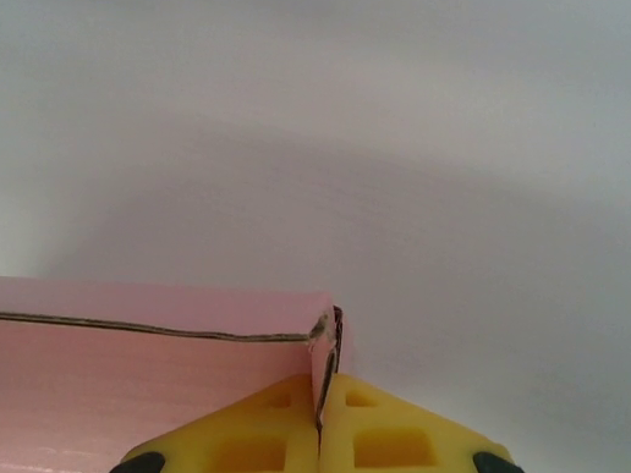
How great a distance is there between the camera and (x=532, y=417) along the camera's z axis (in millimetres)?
180

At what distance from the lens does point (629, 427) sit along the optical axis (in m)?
0.176

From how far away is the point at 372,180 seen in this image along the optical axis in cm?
21.0

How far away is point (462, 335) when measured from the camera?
190 millimetres

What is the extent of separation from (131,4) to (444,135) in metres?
0.179

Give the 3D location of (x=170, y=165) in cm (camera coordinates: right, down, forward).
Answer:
(-6.8, -3.3, 22.1)

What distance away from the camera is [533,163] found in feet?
0.675

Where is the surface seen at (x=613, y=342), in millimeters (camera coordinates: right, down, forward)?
(115, 41, 184)

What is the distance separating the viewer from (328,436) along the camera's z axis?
0.227 feet

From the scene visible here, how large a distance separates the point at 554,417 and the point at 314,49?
19.0cm

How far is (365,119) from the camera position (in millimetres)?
218

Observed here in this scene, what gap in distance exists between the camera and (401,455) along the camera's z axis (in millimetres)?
74

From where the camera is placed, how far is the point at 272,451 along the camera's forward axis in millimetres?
73

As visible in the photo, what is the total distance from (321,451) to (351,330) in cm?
12.9

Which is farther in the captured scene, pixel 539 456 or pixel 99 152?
pixel 99 152

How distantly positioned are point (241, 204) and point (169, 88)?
73 mm

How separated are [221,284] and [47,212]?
0.093 m

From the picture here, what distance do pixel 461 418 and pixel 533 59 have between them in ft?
0.533

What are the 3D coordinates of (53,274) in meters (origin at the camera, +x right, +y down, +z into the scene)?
(-0.117, 0.017, 0.212)

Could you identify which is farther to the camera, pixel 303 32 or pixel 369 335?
pixel 303 32

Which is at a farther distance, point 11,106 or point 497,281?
point 11,106
